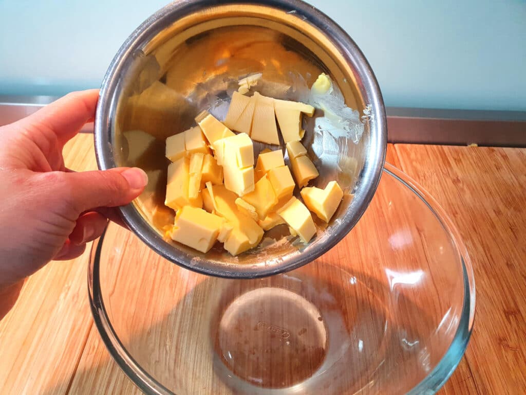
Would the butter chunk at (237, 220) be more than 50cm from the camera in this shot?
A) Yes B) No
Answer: B
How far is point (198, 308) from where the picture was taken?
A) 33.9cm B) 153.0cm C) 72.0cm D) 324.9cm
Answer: A
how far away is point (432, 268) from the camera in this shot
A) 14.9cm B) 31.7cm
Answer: B
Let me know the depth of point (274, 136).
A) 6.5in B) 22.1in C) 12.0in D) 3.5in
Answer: C
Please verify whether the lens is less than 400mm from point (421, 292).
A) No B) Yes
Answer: B
